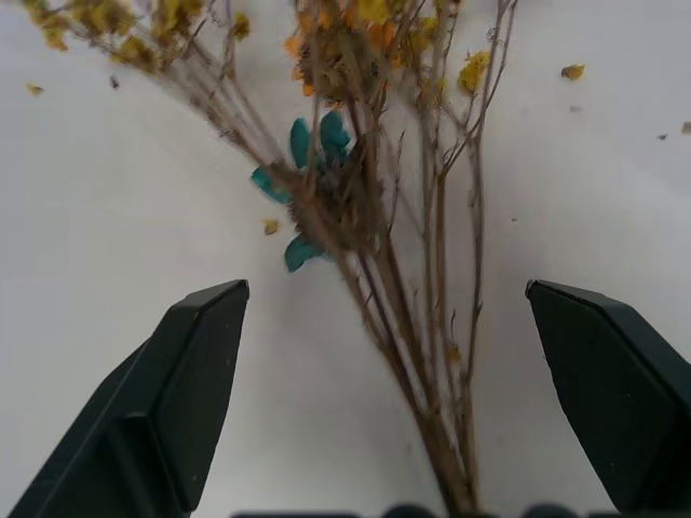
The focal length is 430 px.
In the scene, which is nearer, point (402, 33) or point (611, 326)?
point (611, 326)

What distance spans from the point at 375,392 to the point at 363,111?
0.304ft

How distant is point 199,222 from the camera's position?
0.511ft

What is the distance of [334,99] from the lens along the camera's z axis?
0.144 meters

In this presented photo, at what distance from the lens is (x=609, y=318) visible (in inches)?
2.98

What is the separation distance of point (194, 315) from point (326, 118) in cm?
9.3

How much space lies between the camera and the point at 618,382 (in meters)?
0.071

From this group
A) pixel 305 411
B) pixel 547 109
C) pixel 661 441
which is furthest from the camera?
pixel 547 109

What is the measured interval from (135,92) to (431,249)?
0.446 ft

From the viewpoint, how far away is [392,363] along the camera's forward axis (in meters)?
0.136

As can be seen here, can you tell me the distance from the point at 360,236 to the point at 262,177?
0.043 meters

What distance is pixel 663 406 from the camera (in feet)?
0.203

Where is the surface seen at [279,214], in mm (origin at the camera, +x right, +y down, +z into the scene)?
(-24, -17, 154)

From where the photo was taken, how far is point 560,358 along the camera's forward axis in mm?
90

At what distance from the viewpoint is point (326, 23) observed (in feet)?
0.435

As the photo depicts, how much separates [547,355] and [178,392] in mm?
79

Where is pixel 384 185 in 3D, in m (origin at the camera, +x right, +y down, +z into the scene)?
(0.014, -0.027, 0.152)

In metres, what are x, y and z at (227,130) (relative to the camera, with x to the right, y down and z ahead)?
(-0.044, -0.049, 0.157)

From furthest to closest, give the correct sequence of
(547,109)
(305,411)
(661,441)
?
1. (547,109)
2. (305,411)
3. (661,441)

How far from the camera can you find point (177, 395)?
6.6cm

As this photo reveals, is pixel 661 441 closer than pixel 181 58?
Yes

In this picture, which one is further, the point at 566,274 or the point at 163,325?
the point at 566,274
